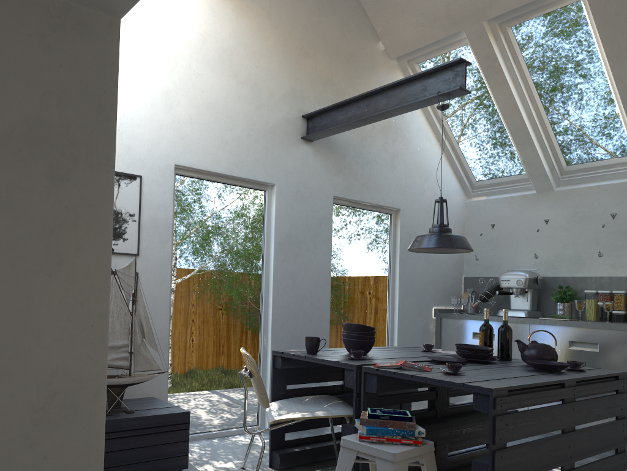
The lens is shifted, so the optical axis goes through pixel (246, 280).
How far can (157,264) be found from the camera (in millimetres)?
3965

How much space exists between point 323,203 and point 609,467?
9.62ft

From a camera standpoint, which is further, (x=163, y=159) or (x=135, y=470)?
(x=163, y=159)

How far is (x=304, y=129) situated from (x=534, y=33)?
2.16 meters

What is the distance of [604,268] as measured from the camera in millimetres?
5090

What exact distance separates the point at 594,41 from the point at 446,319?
2868 mm

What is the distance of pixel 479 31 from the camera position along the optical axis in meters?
4.78

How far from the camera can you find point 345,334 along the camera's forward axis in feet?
11.9

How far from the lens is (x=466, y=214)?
20.6ft

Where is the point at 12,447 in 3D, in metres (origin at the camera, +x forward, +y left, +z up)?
(1.70, 0.75, -0.53)

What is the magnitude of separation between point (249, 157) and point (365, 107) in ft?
3.33

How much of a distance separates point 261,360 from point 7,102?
3.29 metres

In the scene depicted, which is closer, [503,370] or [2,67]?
[2,67]

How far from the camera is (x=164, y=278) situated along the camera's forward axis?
13.1ft

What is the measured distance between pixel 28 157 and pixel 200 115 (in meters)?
2.64

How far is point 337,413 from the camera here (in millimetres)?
3138

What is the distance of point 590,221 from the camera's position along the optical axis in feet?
17.1

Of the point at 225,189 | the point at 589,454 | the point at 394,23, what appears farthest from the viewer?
the point at 394,23

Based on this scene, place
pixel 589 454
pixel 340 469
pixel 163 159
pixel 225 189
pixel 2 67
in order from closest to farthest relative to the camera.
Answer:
pixel 2 67 → pixel 340 469 → pixel 589 454 → pixel 163 159 → pixel 225 189

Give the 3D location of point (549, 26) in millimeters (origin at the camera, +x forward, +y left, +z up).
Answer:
(4577, -2606, 2177)

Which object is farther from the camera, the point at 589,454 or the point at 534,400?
the point at 589,454

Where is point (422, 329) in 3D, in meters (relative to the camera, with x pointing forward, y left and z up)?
(5.82, -1.90, -0.52)

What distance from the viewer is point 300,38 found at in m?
4.80
